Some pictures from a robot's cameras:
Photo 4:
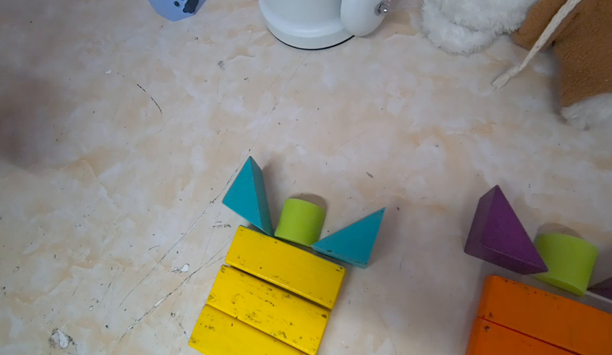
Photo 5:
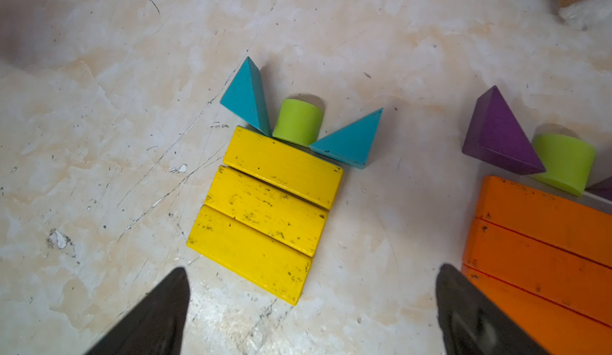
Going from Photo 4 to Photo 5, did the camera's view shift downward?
Yes.
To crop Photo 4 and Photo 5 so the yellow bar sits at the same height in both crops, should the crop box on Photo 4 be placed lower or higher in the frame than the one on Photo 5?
Lower.
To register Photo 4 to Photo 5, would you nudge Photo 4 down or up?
Up.
